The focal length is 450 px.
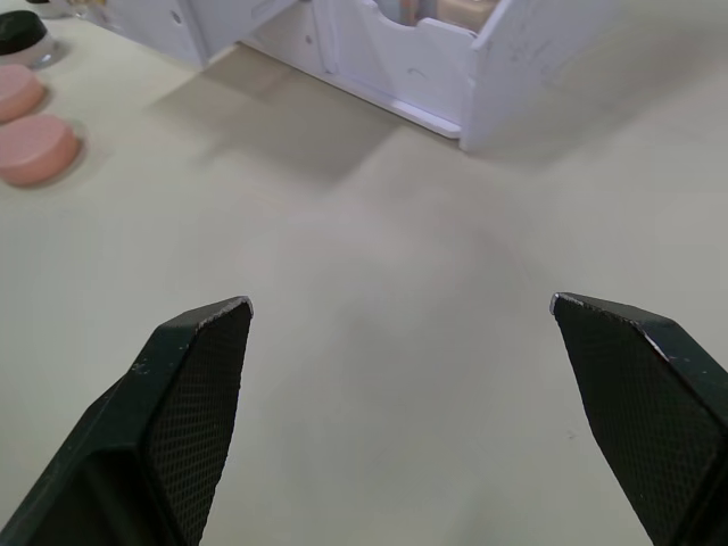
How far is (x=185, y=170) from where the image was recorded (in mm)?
276

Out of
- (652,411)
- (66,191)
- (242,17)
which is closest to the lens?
(652,411)

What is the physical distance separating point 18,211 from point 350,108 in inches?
8.47

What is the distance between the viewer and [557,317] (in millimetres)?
100

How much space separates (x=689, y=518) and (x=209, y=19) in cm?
25.1

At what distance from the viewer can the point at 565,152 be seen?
0.256 m

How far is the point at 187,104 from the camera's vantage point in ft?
1.046

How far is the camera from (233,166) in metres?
0.275

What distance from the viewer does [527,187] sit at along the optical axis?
244mm

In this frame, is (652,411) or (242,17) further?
(242,17)

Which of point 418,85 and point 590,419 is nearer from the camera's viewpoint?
point 590,419

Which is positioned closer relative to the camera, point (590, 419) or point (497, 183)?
point (590, 419)

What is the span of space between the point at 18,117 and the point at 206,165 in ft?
0.564

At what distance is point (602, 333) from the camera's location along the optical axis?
82 mm

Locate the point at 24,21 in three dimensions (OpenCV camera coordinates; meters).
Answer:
(-0.281, -0.203, 0.369)

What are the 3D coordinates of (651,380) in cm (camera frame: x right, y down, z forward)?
(4.4, 1.8, 6.8)

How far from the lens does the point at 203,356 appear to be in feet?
0.238

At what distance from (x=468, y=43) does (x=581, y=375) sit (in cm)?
18.1

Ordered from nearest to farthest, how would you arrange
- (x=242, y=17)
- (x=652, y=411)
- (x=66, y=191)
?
(x=652, y=411), (x=242, y=17), (x=66, y=191)

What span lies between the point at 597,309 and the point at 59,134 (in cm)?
33.3

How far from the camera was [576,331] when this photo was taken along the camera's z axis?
92 millimetres

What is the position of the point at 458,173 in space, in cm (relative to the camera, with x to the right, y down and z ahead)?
(5.5, -5.3, 25.6)

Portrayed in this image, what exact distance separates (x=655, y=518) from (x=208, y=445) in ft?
0.234
